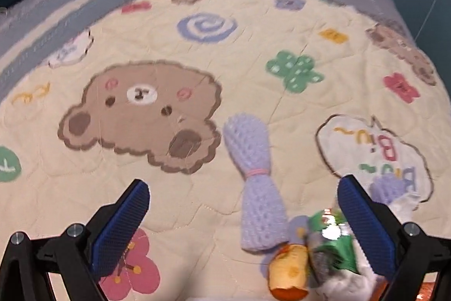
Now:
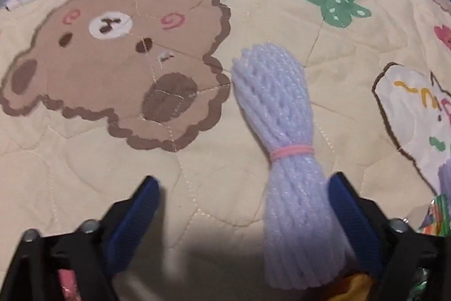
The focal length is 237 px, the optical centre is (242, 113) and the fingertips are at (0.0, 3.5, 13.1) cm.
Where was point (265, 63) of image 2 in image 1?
[241, 125]
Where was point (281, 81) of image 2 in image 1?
[250, 135]
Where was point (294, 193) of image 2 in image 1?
[257, 196]
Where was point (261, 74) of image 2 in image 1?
[239, 132]
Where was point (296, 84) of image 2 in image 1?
[259, 136]
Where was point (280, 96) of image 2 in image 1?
[249, 144]
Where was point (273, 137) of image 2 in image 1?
[245, 165]
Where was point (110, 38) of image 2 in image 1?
[143, 104]
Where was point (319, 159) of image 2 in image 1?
[273, 178]
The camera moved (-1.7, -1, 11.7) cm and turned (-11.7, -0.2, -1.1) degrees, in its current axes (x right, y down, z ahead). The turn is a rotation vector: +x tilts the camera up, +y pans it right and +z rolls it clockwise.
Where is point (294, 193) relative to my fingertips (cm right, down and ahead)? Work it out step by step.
In image 1: (257, 196)
Lens distortion: small
Without the rotation = (257, 196) rotated by (11.7, 0.2, 1.1) degrees = (256, 145)
Shift in y = 145 - 193 = -48 px
Pixels from centre = 145 - 113 = 32 px
Depth = (focal length * move down - pixels from centre * move ahead) / shift = (237 * (-1) - 32 * 11.7) / (-48) = (-237 - 374.4) / (-48) = -611.4 / (-48) = 12.7 cm
Right of the camera ~ 2.9 cm
Down from the camera ~ 4.5 cm
Offset = (right, down, depth) - fingertips = (2.9, 4.5, 12.7) - (0.0, 3.5, 13.1) = (2.9, 1.0, -0.4) cm
Is that point where the fingertips would close? maybe
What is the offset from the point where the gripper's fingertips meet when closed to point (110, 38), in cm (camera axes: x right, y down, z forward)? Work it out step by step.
In image 1: (143, 104)
Lens distortion: too large to triangulate
Depth ~ 18.0 cm
Right of the camera ~ -11.8 cm
Down from the camera ~ -6.7 cm
Offset = (right, down, depth) - fingertips = (-11.8, -6.7, 18.0) - (0.0, 3.5, 13.1) = (-11.8, -10.2, 4.9) cm
Is that point where the fingertips would close? no
